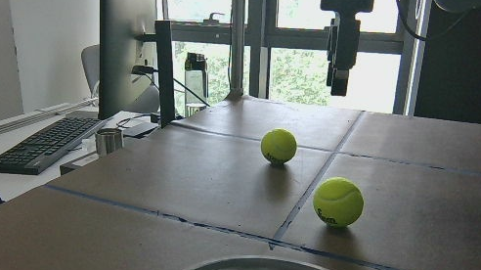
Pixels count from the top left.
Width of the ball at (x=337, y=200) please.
About 64 millimeters across.

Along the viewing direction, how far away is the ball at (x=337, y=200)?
Close to 602 millimeters.

